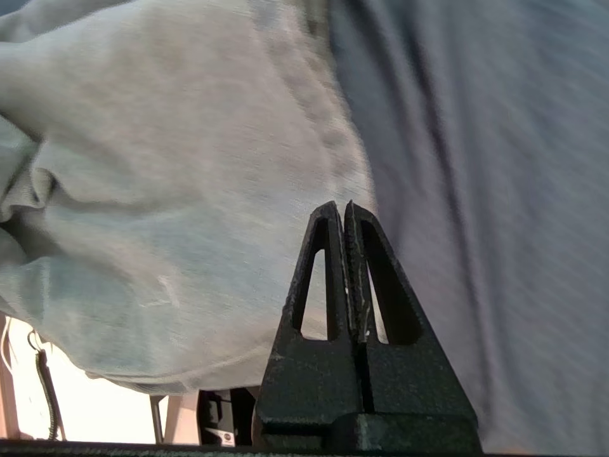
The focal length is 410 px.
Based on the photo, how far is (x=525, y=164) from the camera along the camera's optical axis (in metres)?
0.189

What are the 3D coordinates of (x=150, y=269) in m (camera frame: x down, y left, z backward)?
(0.022, 0.084, -0.221)

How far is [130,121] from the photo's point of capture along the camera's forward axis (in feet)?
0.673

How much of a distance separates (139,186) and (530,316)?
0.211 metres

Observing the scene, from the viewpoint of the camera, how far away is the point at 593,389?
0.197 meters

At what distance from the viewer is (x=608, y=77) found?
177 millimetres

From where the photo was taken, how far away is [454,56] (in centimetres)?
19.4

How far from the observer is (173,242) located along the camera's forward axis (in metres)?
0.218

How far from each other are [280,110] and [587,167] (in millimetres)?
141

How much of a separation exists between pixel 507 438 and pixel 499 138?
6.47 inches

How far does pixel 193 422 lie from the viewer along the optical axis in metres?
0.743

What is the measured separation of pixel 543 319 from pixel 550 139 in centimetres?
8.5

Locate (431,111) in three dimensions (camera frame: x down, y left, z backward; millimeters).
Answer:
(-57, -62, -197)

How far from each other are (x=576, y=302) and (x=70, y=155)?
266mm

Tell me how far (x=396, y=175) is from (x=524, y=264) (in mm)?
74

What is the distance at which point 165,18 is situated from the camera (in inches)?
7.04

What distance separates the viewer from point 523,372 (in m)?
0.206

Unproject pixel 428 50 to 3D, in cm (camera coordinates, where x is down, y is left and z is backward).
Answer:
(-8.5, -5.9, -19.4)
